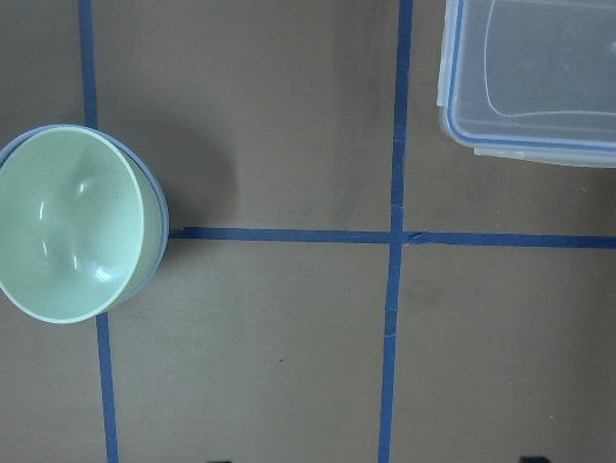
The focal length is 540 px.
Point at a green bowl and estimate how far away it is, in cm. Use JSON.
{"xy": [66, 223], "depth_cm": 43.2}
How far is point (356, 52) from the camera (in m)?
0.412
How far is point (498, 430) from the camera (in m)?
0.477
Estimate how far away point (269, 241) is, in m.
0.445
